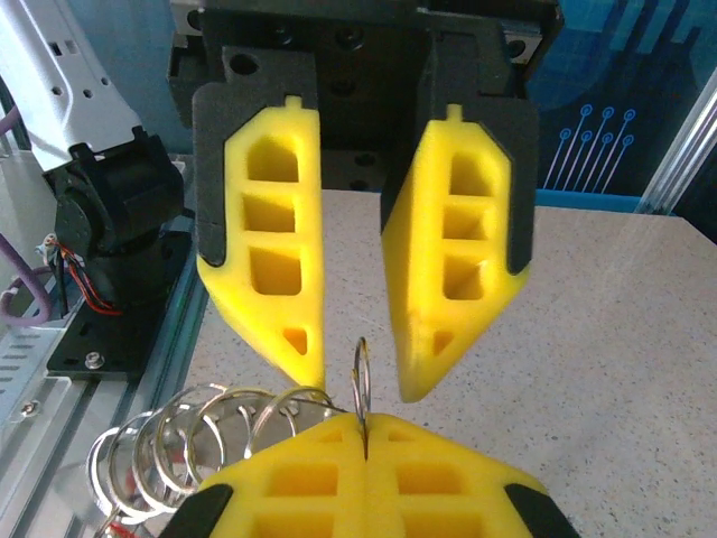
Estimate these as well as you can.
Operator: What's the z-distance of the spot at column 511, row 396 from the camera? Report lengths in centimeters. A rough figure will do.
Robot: 38cm
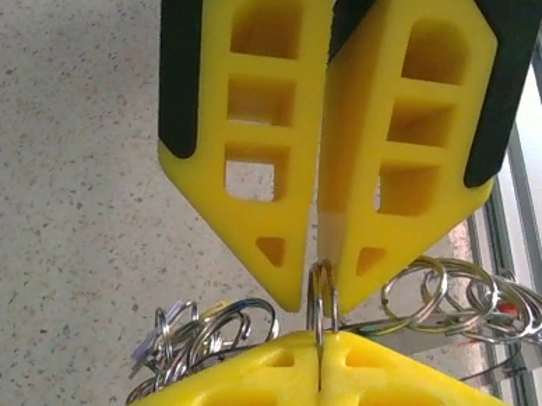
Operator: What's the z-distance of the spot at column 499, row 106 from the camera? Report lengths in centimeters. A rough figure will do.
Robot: 9cm
